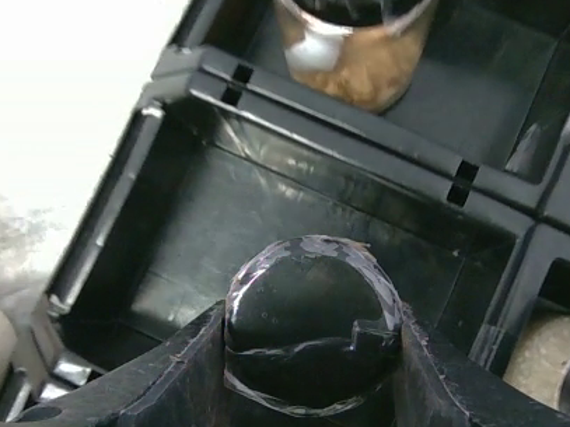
Prompt: Which is closer to where the photo was taken from, pixel (x=507, y=282) or pixel (x=328, y=326)? Tell me briefly.
Response: Depth-wise, of pixel (x=507, y=282) and pixel (x=328, y=326), the nearer is pixel (x=328, y=326).

Prompt: Which is closer to where the photo was taken from, pixel (x=486, y=156) or pixel (x=434, y=165)? Tell me briefly.
Response: Depth-wise, of pixel (x=486, y=156) and pixel (x=434, y=165), the nearer is pixel (x=434, y=165).

Prompt: Which is closer to where the photo was taken from, pixel (x=412, y=296) or pixel (x=24, y=81)? Tell me briefly.
Response: Depth-wise, of pixel (x=412, y=296) and pixel (x=24, y=81), the nearer is pixel (x=412, y=296).

Prompt: What's the distance to pixel (x=220, y=140) from the camera position (m)? Tell me briefly.
Response: From the viewpoint of this photo, pixel (x=220, y=140) is 0.266 meters away.

Prompt: what is distance between pixel (x=328, y=326) and pixel (x=434, y=165)
(Unit: m) Tell me briefly.
Response: The distance separating pixel (x=328, y=326) and pixel (x=434, y=165) is roughly 0.096 meters.

Prompt: Estimate how far pixel (x=486, y=156) lies from pixel (x=220, y=140) in the physical scene. (Unit: m) Tell me briefly.
Response: Measured in 3D, the distance from pixel (x=220, y=140) to pixel (x=486, y=156) is 0.130 meters.

